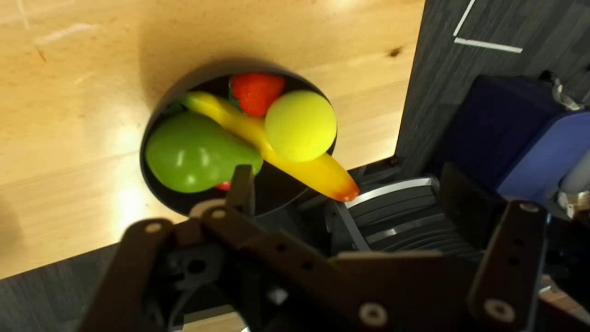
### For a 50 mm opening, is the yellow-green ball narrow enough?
Nope.

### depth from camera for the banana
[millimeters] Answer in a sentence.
The banana sits 305 mm from the camera.

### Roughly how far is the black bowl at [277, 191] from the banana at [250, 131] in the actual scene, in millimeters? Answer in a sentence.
Going straight from the black bowl to the banana covers 73 mm.

